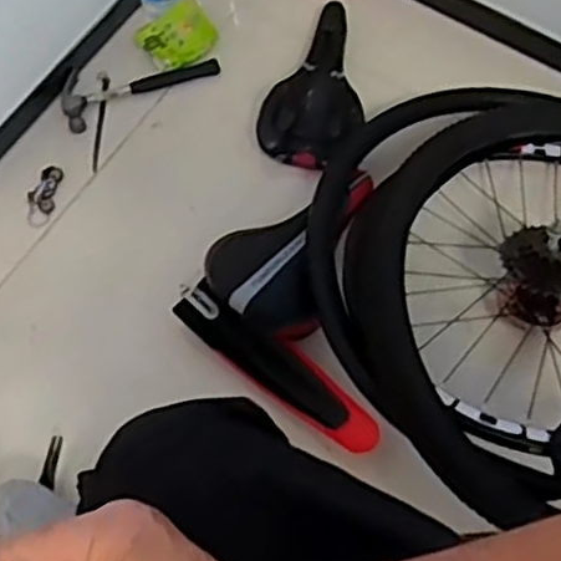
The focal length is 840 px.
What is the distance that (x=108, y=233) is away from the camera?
43.98 inches

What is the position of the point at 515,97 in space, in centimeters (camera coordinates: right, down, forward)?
(30.4, -23.7, 109.3)

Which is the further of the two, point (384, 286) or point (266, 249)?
point (266, 249)

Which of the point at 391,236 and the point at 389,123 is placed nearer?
the point at 391,236

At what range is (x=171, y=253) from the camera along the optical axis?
1.093 meters

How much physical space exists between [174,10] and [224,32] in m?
0.205

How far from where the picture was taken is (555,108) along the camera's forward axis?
106.2 centimetres

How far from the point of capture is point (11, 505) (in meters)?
0.882

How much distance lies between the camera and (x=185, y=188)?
1.123 metres

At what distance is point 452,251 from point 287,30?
513 millimetres

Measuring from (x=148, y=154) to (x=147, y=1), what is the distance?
0.234m

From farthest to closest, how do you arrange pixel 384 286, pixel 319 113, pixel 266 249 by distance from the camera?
pixel 319 113 → pixel 266 249 → pixel 384 286

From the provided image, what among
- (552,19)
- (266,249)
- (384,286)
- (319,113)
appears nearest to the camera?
(384,286)

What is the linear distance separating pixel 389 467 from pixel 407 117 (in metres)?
0.445

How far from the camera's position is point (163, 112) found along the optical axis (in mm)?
1175

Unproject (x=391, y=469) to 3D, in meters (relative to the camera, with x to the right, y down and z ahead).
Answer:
(0.122, 0.209, 0.947)

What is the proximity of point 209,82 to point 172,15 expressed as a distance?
0.113 m

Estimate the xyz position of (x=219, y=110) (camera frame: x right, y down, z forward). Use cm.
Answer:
(-8.5, -23.7, 116.1)

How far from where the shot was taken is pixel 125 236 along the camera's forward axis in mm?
1111

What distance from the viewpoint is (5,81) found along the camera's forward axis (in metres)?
1.086

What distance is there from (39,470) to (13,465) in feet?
0.142

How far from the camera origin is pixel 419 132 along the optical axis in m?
1.086
